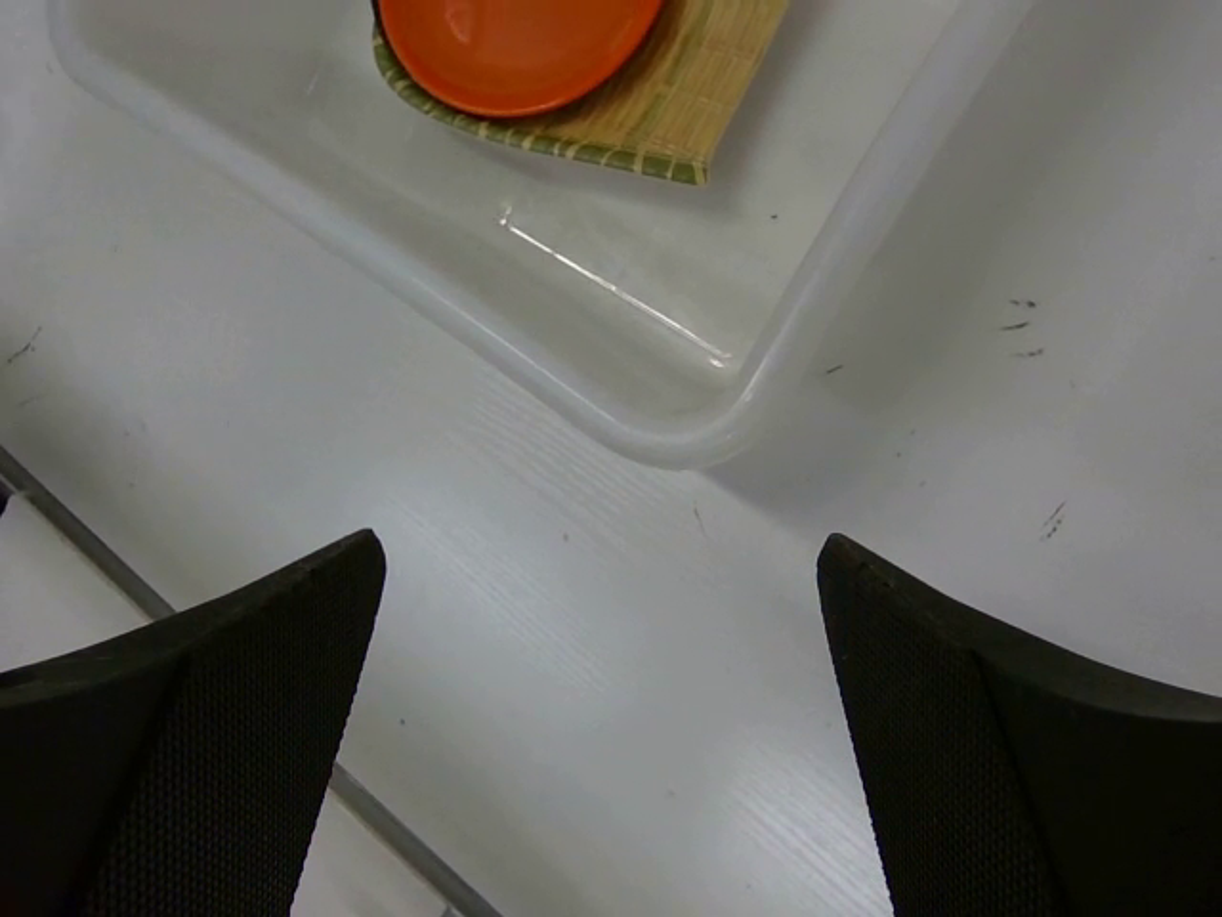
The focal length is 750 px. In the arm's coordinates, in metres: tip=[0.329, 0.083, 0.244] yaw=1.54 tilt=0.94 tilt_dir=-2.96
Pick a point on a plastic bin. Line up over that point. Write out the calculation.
Plastic bin: at (663, 310)
Where the gripper would land: (752, 510)
Offset right in the image ≈ -0.043 m
Offset up in the image ≈ 0.100 m
Image right, in the arm's axes = (cos(yaw), sin(yaw)) = (cos(1.54), sin(1.54)) = (0.031, 1.000)
Image up, in the arm's axes = (-sin(yaw), cos(yaw)) = (-1.000, 0.031)
Move = offset right × image right + offset up × image up = -0.043 × (0.031, 1.000) + 0.100 × (-1.000, 0.031) = (-0.101, -0.040) m
Goal = tip + move = (0.329, 0.083) + (-0.101, -0.040) = (0.228, 0.043) m
Length of the move = √((-0.101)² + (-0.040)²) = 0.109 m
Lined up already (within 0.02 m)? 0.109 ≥ 0.02, so no
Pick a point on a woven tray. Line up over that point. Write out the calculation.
Woven tray: at (655, 123)
Where the gripper would land: (752, 510)
Offset right in the image ≈ -0.038 m
Offset up in the image ≈ 0.179 m
Image right, in the arm's axes = (cos(yaw), sin(yaw)) = (cos(1.54), sin(1.54)) = (0.031, 1.000)
Image up, in the arm's axes = (-sin(yaw), cos(yaw)) = (-1.000, 0.031)
Move = offset right × image right + offset up × image up = -0.038 × (0.031, 1.000) + 0.179 × (-1.000, 0.031) = (-0.180, -0.032) m
Goal = tip + move = (0.329, 0.083) + (-0.180, -0.032) = (0.149, 0.051) m
Length of the move = √((-0.180)² + (-0.032)²) = 0.183 m
Lined up already (within 0.02 m)? 0.183 ≥ 0.02, so no
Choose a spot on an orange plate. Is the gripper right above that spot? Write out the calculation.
Orange plate: at (499, 58)
Where the gripper would land: (752, 510)
Offset right in the image ≈ -0.117 m
Offset up in the image ≈ 0.222 m
Image right, in the arm's axes = (cos(yaw), sin(yaw)) = (cos(1.54), sin(1.54)) = (0.031, 1.000)
Image up, in the arm's axes = (-sin(yaw), cos(yaw)) = (-1.000, 0.031)
Move = offset right × image right + offset up × image up = -0.117 × (0.031, 1.000) + 0.222 × (-1.000, 0.031) = (-0.226, -0.110) m
Goal = tip + move = (0.329, 0.083) + (-0.226, -0.110) = (0.103, -0.027) m
Length of the move = √((-0.226)² + (-0.110)²) = 0.251 m
Lined up (within 0.02 m)? 0.251 ≥ 0.02, so no
